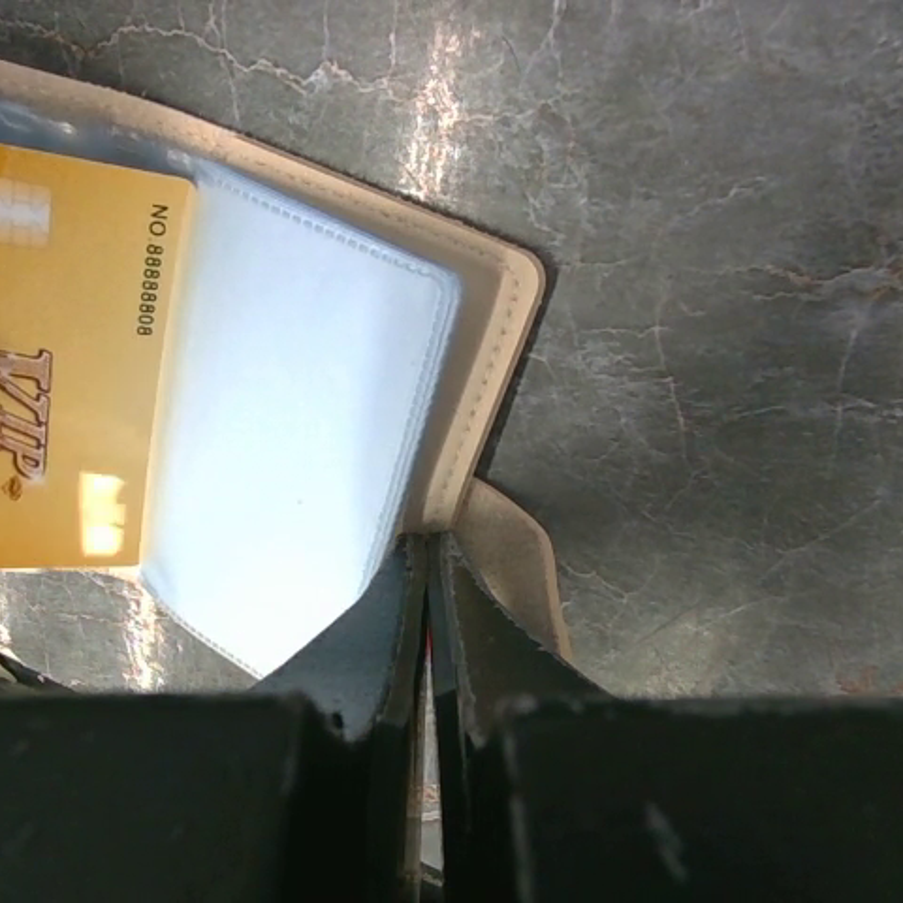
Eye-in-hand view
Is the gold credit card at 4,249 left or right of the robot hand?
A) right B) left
B
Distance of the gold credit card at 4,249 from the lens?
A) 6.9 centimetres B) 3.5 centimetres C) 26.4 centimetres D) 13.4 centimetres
D
